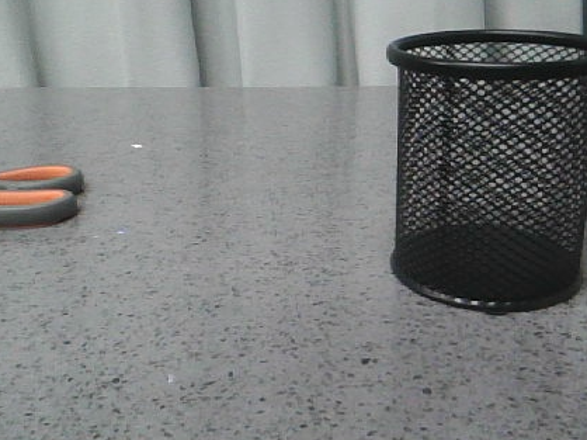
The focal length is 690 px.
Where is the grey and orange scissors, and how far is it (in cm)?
(10, 197), 37.1 cm
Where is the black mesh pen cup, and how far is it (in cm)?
(497, 160), 24.9 cm
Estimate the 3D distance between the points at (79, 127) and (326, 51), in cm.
27.4
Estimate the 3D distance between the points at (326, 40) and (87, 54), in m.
0.243
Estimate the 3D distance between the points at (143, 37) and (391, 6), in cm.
23.4
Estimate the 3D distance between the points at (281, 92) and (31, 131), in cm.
25.3
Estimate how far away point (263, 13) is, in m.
0.644
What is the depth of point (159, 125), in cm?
68.2
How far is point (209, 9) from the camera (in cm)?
69.3
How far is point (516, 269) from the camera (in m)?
0.263
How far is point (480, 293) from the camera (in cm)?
26.9
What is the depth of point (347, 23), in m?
0.706
